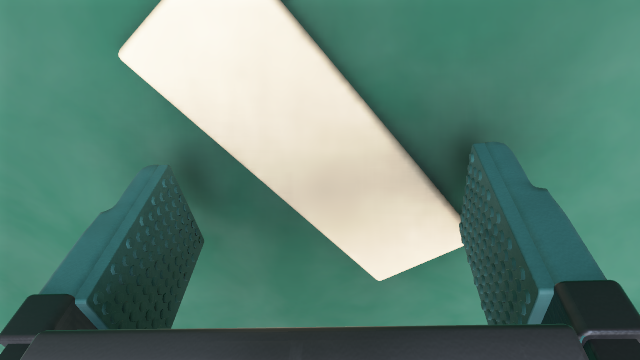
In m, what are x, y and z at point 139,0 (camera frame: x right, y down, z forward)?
(-0.052, -0.051, 0.109)

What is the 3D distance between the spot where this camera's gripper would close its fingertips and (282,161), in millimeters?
20

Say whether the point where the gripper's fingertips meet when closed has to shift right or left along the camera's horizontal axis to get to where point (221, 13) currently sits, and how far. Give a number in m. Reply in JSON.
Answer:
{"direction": "left", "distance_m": 0.027}

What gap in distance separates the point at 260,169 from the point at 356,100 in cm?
4.4

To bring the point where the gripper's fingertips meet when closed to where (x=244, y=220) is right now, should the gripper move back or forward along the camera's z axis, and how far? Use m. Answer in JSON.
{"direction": "forward", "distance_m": 0.033}

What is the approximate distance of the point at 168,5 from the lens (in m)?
0.105

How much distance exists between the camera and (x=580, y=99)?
12.0 cm

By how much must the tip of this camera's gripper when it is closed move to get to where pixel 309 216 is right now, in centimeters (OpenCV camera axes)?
(-0.4, 0.8, 2.2)

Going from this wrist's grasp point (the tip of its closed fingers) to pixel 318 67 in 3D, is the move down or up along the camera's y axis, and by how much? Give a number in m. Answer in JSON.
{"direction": "up", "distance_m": 0.040}

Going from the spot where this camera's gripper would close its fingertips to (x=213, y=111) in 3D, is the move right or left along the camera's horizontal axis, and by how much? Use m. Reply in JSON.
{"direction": "left", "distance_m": 0.035}

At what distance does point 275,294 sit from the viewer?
0.198 m

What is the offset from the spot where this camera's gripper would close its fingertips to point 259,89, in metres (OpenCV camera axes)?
(-0.019, -0.034, -0.012)

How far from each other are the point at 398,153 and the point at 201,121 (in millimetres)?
68

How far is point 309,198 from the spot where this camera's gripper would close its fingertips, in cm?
1.7

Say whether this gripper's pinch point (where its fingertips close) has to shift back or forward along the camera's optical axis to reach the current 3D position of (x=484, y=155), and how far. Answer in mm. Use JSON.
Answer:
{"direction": "back", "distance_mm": 23}

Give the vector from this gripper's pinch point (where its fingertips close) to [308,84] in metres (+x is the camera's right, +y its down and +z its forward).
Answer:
(-0.004, -0.036, -0.014)

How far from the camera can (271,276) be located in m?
0.188

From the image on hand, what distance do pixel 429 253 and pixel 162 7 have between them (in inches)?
5.24

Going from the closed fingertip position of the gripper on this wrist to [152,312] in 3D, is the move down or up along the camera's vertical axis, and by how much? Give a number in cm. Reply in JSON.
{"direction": "down", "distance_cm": 3.2}

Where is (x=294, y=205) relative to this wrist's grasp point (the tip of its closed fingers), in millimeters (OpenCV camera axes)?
(-10, 4, 19)
